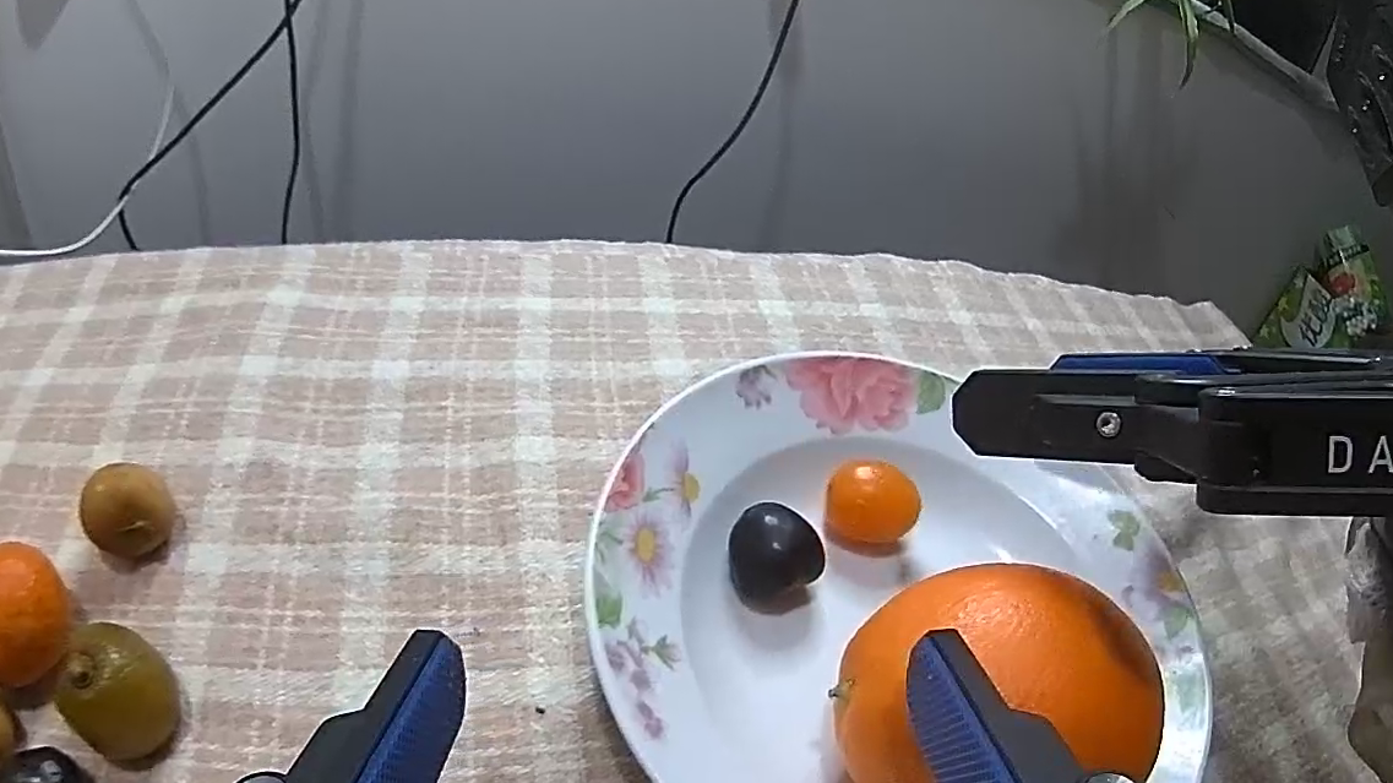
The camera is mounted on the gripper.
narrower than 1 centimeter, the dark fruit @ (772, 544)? No
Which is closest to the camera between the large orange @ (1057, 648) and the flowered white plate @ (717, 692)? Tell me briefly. The large orange is closer.
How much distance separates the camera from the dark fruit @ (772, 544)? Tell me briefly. Around 19.3 centimeters.
